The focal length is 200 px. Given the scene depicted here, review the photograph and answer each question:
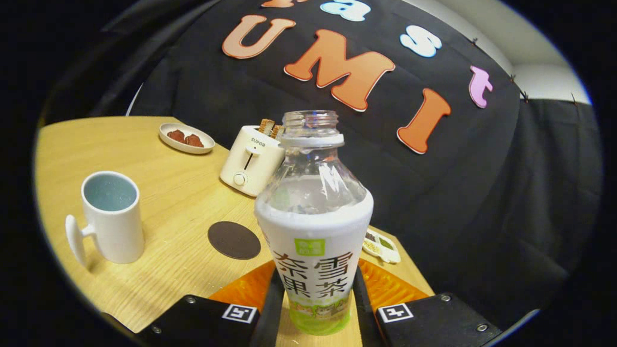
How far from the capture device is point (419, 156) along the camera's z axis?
2.196ft

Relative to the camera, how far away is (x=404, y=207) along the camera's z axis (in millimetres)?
714

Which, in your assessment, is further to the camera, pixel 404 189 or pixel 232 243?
pixel 404 189

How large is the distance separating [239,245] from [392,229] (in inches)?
25.80

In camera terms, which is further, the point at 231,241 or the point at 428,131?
the point at 428,131

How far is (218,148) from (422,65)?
883 millimetres

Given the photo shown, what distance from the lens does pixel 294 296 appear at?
0.10 meters

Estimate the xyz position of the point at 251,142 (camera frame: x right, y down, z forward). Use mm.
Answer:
(-131, -81, 434)

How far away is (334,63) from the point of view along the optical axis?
0.62 metres

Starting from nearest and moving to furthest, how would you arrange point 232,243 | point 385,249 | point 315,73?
point 232,243
point 385,249
point 315,73

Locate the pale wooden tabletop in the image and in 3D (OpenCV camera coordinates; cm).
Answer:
(170, 195), at (-28.1, 4.8, 32.6)

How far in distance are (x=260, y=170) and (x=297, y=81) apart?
428 mm

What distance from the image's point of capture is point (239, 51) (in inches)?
25.52

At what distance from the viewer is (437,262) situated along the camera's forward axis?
69.2 cm

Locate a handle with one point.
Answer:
[76,240]

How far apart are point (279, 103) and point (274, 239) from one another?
680 millimetres

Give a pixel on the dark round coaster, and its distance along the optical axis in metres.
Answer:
(234, 240), 0.302 metres

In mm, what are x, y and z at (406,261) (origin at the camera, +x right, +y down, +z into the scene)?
(300, 311, 495)

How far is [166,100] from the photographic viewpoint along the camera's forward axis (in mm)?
720

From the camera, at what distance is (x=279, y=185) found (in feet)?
0.29
